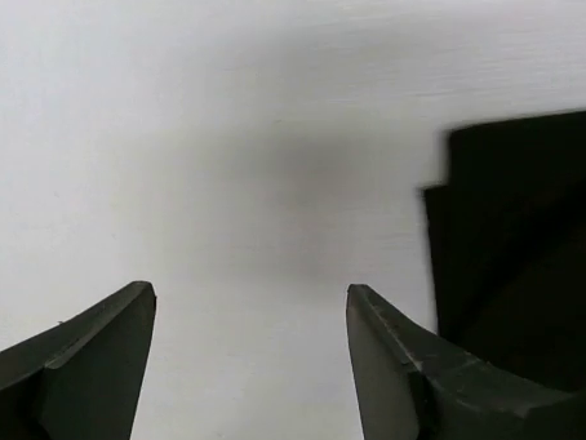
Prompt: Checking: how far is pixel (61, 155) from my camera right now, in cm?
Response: 28.0 cm

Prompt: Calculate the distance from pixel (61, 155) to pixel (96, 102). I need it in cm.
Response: 4.2 cm

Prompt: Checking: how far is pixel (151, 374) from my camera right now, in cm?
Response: 36.5 cm

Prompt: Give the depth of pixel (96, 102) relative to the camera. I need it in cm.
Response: 26.0 cm

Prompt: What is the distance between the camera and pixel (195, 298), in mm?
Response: 319 mm

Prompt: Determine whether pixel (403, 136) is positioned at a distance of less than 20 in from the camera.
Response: yes

